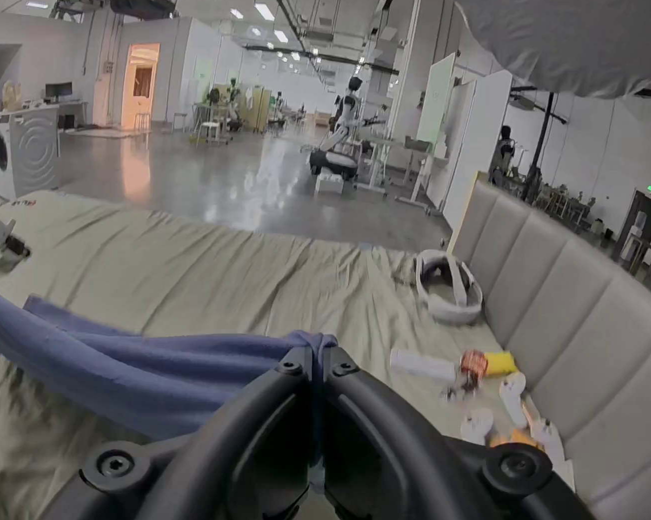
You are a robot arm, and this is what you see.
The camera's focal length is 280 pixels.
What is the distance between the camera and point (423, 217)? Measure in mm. 3255 millimetres.
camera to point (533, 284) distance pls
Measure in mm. 570 millimetres.
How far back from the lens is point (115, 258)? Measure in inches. 26.2 inches.
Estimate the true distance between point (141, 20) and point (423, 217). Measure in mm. 7840 millimetres.
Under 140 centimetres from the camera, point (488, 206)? Yes.
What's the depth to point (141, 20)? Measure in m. 4.266 metres.
